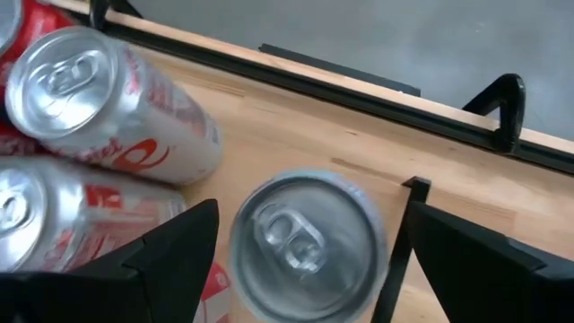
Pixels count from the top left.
Which way, left or right, should a helper shove the silver canned beverage at 94,102, as seen by the camera, so the gap between it and the gripper grows?
Left
Would packing the white-and-red canned beverage at 30,18 away shrink the tally of items right of the gripper in the camera's view?
No
Would you be wrong to say the white-and-red canned beverage at 30,18 is in neither the centre nor the right of the picture?
No
For a narrow frame that holds only half the photo, left or right, which half should go in so the silver canned beverage at 94,102 is excluded?
Right
